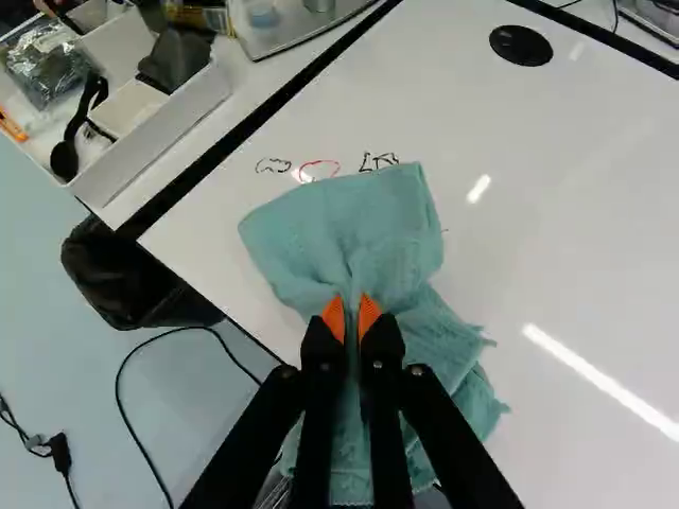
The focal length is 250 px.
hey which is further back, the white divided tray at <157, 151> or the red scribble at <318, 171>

the white divided tray

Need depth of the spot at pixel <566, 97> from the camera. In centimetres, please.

31.1 cm

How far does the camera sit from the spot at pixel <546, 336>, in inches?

8.5 in

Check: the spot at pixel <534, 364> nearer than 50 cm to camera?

yes

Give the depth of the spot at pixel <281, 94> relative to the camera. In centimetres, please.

37.9 cm

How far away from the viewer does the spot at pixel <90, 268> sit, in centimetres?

65.6 cm

